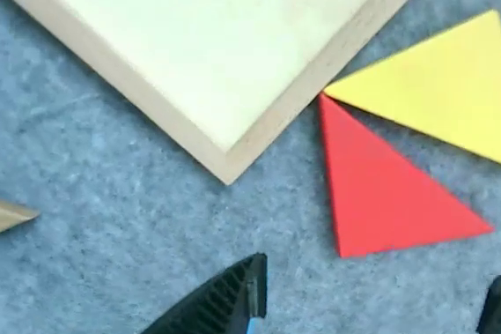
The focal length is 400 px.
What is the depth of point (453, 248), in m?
0.18
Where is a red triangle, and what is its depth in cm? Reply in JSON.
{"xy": [388, 205], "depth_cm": 16.2}
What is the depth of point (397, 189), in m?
0.16
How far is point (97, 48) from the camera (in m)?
0.14
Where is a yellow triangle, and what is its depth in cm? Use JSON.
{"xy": [449, 88], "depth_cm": 15.1}
